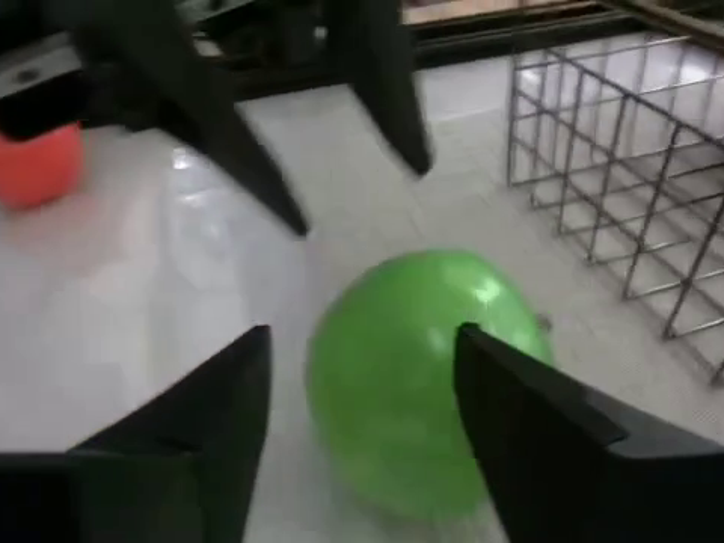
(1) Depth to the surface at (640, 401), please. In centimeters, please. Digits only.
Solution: 20.3
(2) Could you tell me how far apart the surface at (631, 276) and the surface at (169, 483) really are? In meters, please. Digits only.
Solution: 0.243
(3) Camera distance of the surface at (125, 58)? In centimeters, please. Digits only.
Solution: 12.2
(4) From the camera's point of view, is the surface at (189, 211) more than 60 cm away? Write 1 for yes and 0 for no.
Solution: 0
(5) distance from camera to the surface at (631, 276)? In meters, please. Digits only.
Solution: 0.241
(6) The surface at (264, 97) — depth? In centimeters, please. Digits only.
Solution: 42.4
